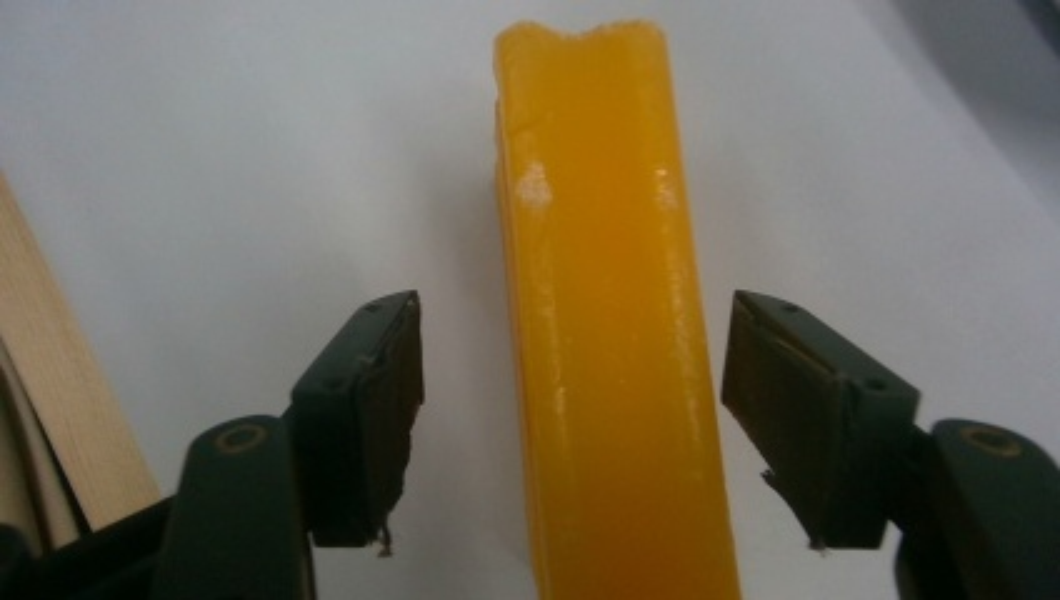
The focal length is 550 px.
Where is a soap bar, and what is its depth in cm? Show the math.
Pixel: (631, 533)
Edges: (513, 326), (698, 301)
Apparent size = √((698 − 513)² + (326 − 301)²) = 187 px
Physical size ≈ 3.1 cm
Depth = focal length × physical size / apparent size = 550 × 3.1 / 187 = 9.1 cm
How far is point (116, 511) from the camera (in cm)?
14.0
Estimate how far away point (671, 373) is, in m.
0.087
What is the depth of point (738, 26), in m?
0.161
